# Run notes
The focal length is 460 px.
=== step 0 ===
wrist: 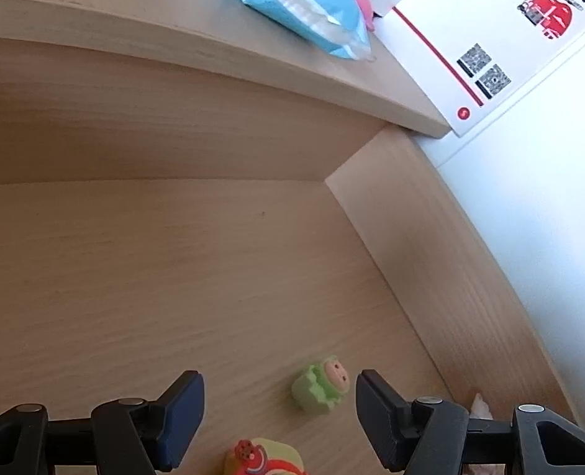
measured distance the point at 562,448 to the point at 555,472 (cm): 1.5
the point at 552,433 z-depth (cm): 7.9
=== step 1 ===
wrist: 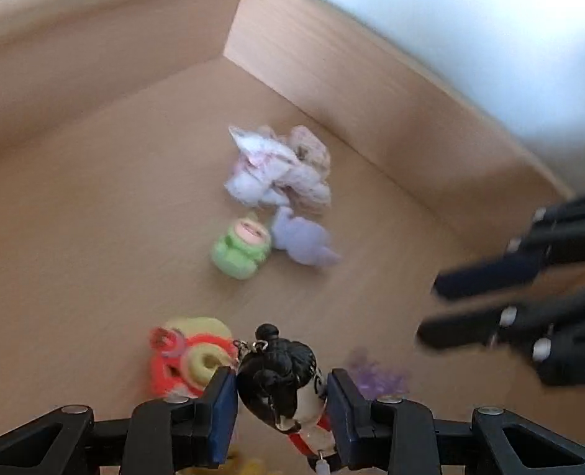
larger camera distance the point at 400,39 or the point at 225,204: point at 400,39
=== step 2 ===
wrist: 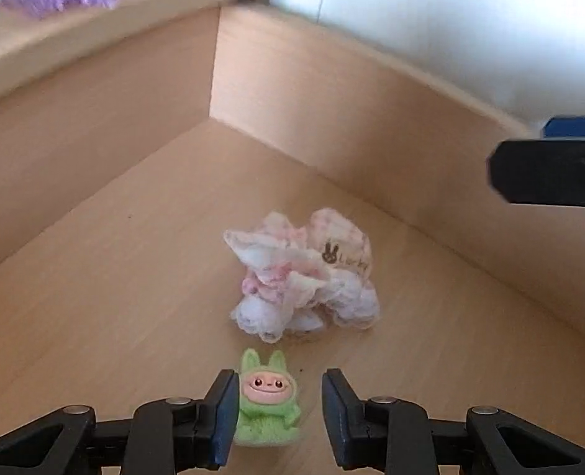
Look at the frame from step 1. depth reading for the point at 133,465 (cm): 7.0
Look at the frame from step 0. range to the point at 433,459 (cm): 7.4
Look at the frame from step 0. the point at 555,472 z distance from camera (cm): 6.3
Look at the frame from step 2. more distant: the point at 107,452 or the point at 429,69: point at 429,69
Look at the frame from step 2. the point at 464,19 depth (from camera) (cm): 24.2
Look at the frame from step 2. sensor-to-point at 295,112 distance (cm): 30.6
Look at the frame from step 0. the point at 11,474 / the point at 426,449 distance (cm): 7.5
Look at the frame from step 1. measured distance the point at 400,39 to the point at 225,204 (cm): 21.3
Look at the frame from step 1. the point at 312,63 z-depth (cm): 38.6
